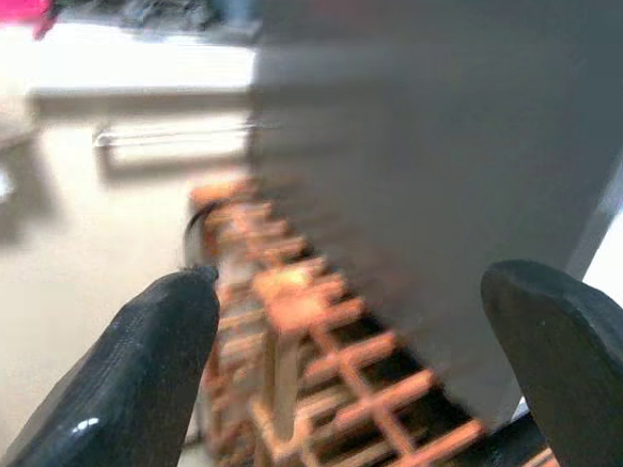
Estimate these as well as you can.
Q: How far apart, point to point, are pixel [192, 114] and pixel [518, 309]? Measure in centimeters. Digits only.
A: 50.5
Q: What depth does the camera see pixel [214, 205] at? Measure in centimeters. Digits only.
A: 56.1
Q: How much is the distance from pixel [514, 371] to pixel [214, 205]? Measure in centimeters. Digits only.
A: 50.5
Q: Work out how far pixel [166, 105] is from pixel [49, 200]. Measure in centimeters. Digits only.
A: 17.0
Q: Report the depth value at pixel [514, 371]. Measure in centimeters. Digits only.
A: 8.9
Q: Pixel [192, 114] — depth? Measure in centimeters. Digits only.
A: 52.8
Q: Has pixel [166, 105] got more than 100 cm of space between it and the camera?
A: no
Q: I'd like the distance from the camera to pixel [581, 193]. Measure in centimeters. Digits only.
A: 20.1
